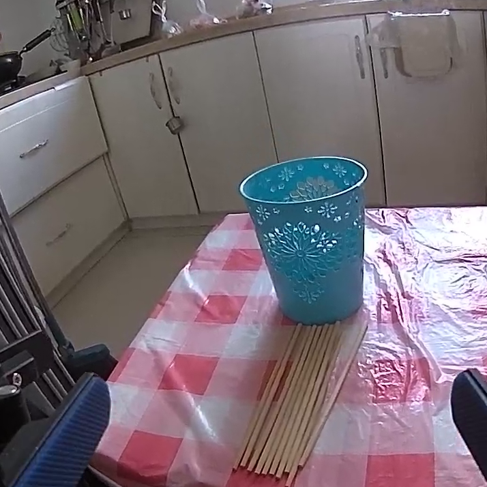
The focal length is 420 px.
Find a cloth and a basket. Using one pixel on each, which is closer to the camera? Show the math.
Cloth: at (460, 290), depth ≈ 46.9 cm
Basket: at (305, 204), depth ≈ 38.0 cm
Depths: 38.0 < 46.9
Closer: basket
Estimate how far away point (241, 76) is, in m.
1.325
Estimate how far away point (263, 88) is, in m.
1.331
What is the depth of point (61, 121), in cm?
131.9
